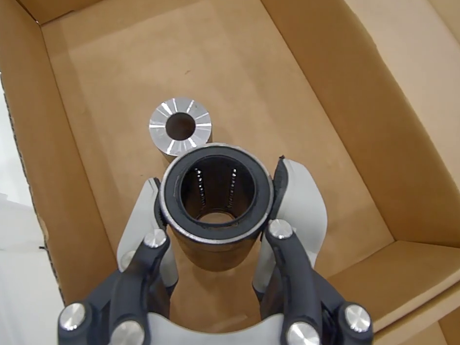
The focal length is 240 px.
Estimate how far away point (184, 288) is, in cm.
16.8
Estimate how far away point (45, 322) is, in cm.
16.6
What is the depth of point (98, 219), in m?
0.171
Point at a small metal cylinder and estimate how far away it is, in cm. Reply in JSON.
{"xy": [180, 124], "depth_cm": 14.4}
